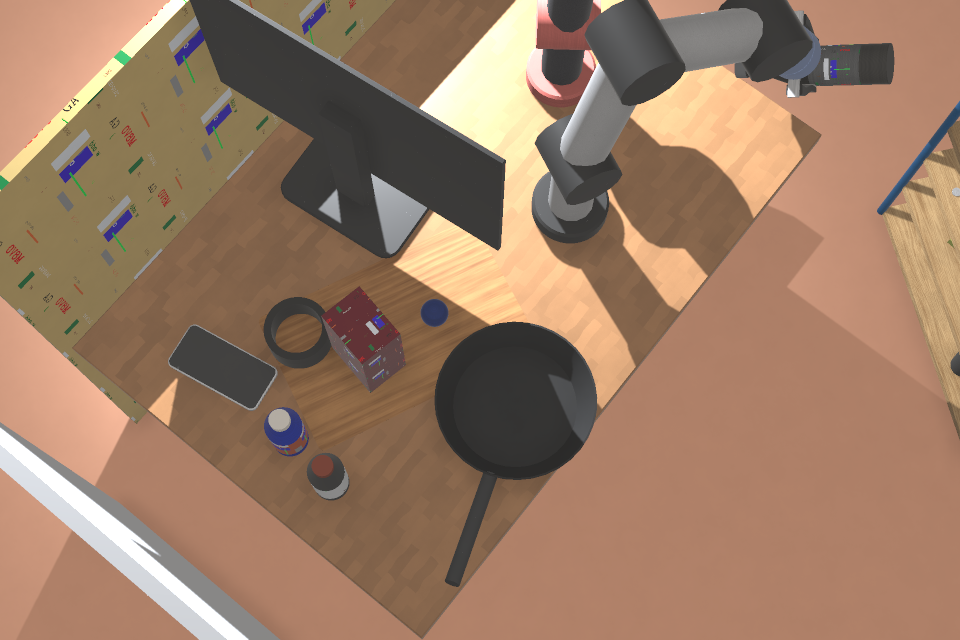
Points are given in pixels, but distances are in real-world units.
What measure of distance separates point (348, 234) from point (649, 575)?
1.029 meters

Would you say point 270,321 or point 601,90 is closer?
point 601,90

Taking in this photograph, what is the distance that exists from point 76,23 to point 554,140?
62.45 inches

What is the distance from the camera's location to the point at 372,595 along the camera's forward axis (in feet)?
6.391

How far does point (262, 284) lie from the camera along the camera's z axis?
208.8cm

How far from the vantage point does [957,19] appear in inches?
120.91

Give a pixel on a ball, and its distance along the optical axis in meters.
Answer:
(434, 312), 2.032 meters

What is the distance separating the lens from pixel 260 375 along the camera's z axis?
203.6 cm

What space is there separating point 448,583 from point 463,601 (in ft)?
2.643

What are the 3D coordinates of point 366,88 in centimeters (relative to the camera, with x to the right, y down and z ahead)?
(-14.8, -30.1, 175.6)

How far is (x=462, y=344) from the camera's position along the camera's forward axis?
2.016m

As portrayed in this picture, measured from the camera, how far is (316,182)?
83.80 inches

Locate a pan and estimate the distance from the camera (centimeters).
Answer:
[512, 411], 202.6 centimeters

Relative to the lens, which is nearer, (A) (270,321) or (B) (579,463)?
(A) (270,321)

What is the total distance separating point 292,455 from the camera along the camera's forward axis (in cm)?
200.3

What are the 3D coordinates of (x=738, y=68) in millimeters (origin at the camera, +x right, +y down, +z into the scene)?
(397, -387, 2077)

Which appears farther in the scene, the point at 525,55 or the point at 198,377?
the point at 525,55

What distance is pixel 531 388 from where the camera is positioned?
2.036 meters

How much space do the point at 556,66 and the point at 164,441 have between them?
3.954ft
